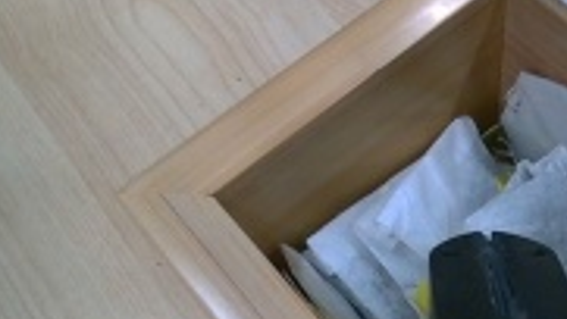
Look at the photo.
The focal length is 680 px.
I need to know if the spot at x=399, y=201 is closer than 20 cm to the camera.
Yes

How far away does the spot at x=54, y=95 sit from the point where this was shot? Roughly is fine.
23 cm

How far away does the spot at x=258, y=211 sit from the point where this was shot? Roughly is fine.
12 cm

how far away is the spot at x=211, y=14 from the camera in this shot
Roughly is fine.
24 cm

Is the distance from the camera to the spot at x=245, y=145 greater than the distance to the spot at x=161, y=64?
No

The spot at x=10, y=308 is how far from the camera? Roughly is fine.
20 cm

